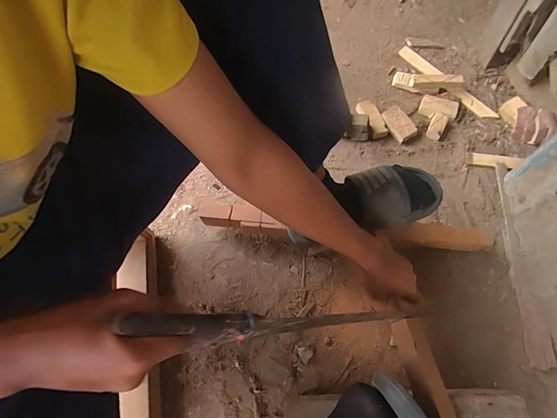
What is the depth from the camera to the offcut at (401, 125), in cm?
79.2
